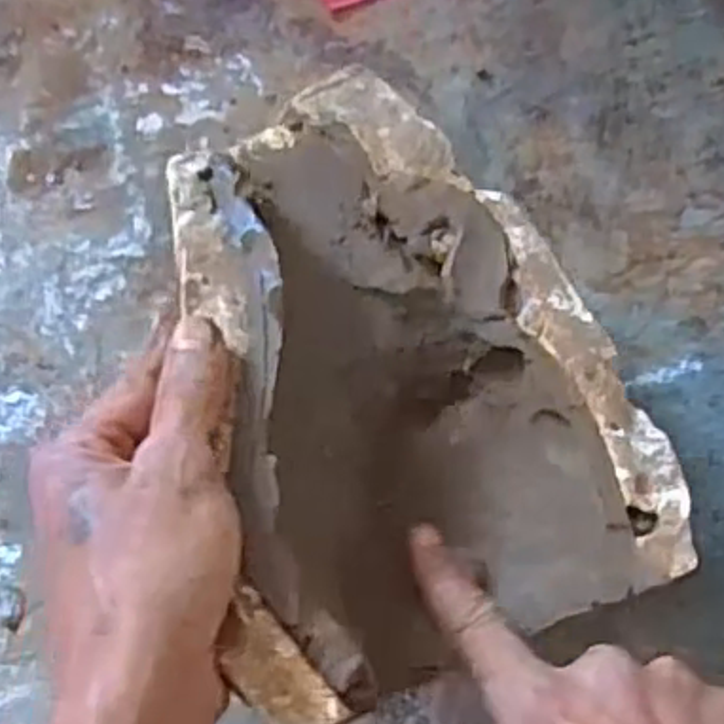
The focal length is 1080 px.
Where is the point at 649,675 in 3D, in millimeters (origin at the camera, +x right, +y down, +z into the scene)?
(105, 115, 382)

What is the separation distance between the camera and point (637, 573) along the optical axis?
401 millimetres

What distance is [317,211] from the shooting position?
44.0 cm

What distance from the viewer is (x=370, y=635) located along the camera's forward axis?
43.1 cm

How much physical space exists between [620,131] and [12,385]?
0.978 feet

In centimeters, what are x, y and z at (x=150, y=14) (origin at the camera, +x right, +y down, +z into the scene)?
(-9.3, -15.3, 49.4)

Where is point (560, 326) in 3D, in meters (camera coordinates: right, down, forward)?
(0.080, -0.013, 0.429)

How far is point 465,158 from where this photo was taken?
1.617 feet

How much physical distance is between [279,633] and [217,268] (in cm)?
13.9

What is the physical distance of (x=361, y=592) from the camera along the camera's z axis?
1.424ft

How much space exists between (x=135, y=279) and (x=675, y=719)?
0.297 m

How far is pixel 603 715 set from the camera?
0.371m

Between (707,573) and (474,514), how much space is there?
0.386ft

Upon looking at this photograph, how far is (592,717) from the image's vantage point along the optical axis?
37.1cm

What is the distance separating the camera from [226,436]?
38.5 cm

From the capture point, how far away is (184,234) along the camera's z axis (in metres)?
0.412

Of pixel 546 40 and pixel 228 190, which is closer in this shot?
pixel 228 190

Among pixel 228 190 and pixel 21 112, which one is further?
pixel 21 112

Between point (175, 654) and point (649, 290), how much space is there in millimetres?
277

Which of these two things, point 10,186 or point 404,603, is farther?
point 10,186

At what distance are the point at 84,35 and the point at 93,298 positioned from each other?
0.116m
